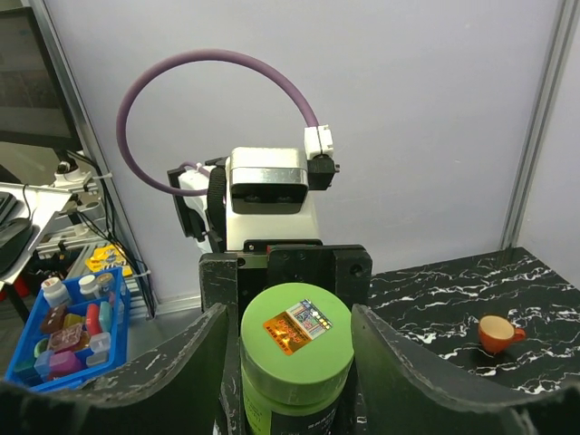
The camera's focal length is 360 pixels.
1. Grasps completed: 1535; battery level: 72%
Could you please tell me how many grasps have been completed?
1535 grasps
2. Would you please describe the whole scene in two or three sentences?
A green-topped cylindrical container stands between two dark gripper fingers, with a white and black robotic device and a looping purple cable behind it. To the right, a small orange cup rests on a black surface with white marbling. On the left, there is a blue bin full of assorted items, along with part of a screen and a white table, all in front of plain pale walls.
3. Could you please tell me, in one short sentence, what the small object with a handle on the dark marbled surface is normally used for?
It is normally used for drinking hot beverages such as coffee or tea.
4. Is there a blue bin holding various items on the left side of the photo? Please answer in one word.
Yes
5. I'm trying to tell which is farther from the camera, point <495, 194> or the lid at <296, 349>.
Point <495, 194>.
